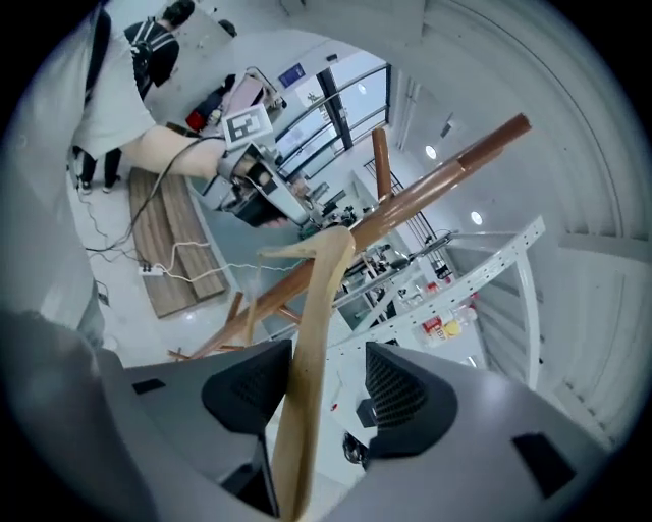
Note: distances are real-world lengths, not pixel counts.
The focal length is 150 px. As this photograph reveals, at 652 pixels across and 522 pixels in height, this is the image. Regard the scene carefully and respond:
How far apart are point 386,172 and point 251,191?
0.196m

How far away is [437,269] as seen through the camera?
17.599ft

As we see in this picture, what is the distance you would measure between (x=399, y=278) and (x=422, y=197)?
0.589 meters

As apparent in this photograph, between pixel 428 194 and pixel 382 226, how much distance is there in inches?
2.55

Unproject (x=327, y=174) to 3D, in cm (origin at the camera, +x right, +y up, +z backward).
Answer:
(6.1, 297.7, -467.4)

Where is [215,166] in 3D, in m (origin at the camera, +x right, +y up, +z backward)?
(-0.151, 0.134, -0.163)

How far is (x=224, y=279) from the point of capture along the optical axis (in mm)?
1290

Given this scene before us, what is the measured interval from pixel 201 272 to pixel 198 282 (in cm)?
10.5

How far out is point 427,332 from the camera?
1.215 feet

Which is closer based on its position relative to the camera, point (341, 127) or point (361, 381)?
point (361, 381)

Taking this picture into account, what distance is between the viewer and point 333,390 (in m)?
0.567

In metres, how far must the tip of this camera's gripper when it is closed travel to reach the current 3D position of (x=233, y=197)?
0.209

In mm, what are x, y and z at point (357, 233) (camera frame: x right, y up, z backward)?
(36, 35, -171)

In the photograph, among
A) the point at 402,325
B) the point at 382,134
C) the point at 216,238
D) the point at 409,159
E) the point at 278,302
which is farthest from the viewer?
the point at 409,159

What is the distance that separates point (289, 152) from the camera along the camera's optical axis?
326.9 centimetres

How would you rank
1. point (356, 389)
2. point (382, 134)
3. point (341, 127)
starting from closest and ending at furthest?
point (382, 134), point (356, 389), point (341, 127)

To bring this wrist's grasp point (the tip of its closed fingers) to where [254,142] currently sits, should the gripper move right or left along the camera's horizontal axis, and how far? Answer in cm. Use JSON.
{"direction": "left", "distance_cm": 8.7}

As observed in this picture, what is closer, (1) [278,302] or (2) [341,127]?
(1) [278,302]

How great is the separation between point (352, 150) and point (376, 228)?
18.079 ft

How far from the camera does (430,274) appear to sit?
16.505 ft

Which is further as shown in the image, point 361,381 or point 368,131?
point 368,131

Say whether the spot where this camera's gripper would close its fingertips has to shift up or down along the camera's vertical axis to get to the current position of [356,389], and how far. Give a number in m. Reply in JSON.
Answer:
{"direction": "down", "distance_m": 0.621}

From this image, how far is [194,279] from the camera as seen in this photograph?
1.044 metres

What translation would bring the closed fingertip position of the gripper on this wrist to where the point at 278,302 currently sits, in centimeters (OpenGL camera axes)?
(-6.4, -0.4, -11.7)

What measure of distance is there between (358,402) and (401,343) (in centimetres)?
54.8

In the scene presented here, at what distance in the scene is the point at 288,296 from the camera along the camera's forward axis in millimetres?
218

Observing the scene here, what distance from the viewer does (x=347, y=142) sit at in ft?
12.882
